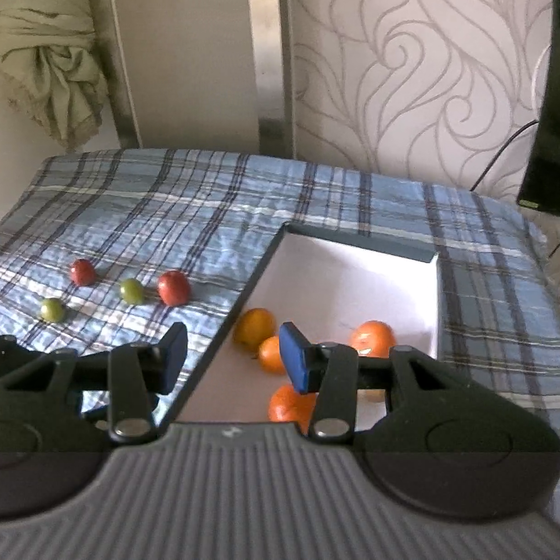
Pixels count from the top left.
Q: Hey, how wide's the red apple at (173, 286), in meters? Number only.
A: 0.032
Q: From the camera's point of view, which is nearer: the plaid cloth at (140, 212) or the red apple at (173, 286)?
A: red apple
Q: Could you work out the distance between the red apple at (173, 286) and the plaid cloth at (140, 212), in meters? Number only.
A: 0.195
Q: Tell me the distance from the viewpoint to the red fruit at (81, 270). I need it in meters. Number only.
A: 0.361
